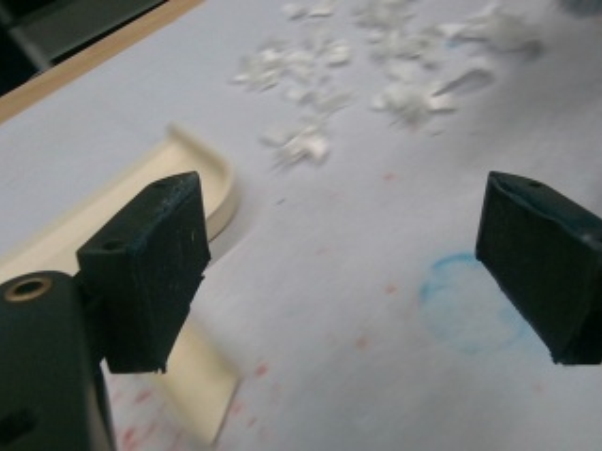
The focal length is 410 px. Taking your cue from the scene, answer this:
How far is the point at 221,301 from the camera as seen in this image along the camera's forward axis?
205 millimetres

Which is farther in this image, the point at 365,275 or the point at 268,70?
the point at 268,70

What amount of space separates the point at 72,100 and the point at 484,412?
0.39m

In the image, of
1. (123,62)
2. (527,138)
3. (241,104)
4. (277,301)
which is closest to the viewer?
(277,301)

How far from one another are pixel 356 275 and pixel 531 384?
3.35 inches

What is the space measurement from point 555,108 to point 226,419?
0.812ft

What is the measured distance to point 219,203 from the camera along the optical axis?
0.721 ft

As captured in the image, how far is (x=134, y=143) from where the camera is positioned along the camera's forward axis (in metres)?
0.30

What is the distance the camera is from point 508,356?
0.16 m

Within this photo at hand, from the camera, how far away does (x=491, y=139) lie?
0.23m

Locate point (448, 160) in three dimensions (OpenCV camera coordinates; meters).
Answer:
(0.085, -0.037, 0.229)

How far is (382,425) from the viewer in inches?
6.14

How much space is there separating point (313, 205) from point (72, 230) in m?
0.15

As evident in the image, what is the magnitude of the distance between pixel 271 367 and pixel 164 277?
10.5 centimetres

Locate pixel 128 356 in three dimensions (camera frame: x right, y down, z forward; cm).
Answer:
(-3.4, 2.6, 8.2)

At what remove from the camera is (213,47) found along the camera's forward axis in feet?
1.21

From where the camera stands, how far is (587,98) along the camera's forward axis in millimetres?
236

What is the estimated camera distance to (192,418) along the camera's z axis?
6.81 inches

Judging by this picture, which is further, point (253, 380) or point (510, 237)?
point (253, 380)

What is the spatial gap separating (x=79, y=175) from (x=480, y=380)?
28.1cm

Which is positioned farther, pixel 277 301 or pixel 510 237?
pixel 277 301

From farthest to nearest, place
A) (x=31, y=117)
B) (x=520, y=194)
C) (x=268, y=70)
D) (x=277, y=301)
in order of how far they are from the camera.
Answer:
(x=31, y=117), (x=268, y=70), (x=277, y=301), (x=520, y=194)

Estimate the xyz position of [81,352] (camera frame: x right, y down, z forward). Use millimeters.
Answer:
(-33, 19, 63)
